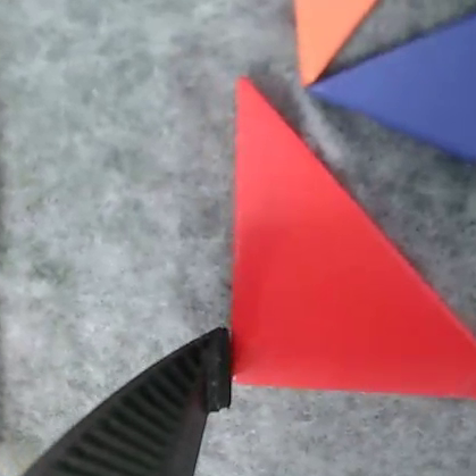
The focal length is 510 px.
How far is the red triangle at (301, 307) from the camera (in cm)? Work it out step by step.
Physical span ~ 4.5 cm
Edge pixels: (235, 366), (384, 235)
Apparent span = sqrt((384 - 235)**2 + (366 - 235)**2) = 198 px
Distance = focal length * physical span / apparent span = 510 * 4.5 / 198 = 11.6 cm
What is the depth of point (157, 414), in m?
0.097
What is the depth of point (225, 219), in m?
0.119
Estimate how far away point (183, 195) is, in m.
0.118
